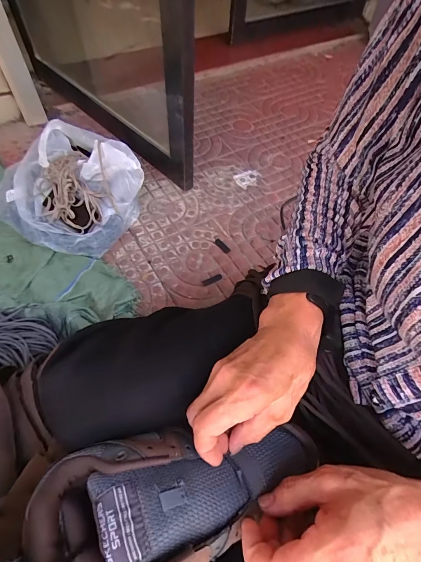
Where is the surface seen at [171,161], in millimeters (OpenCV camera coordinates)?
(-139, -430, 1110)

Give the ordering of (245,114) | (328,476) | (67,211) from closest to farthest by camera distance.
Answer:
(328,476), (67,211), (245,114)

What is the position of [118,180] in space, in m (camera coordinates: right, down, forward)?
(-0.256, -0.279, 0.860)

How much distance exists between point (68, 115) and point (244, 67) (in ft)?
3.127

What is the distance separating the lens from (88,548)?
20.7 cm

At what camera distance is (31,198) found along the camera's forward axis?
0.872 meters

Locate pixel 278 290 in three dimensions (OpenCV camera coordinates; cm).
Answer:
(6.4, 0.9, 28.8)

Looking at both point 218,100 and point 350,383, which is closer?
point 350,383

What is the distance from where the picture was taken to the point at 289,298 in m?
0.266

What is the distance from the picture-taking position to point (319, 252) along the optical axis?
0.899ft

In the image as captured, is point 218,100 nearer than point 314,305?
No

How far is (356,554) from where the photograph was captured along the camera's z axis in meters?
0.171

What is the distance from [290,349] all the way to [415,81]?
194mm

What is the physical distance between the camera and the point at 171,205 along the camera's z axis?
1.032m

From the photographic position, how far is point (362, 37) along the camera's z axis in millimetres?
2116

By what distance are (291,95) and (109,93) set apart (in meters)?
0.879

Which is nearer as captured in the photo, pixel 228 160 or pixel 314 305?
pixel 314 305

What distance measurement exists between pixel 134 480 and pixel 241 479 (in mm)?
83

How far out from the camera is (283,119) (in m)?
1.434

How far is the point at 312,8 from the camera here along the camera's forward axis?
6.710 feet

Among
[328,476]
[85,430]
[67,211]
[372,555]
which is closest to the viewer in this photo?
[372,555]

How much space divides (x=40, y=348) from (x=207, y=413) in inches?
22.73

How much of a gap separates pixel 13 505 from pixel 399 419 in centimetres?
36.7
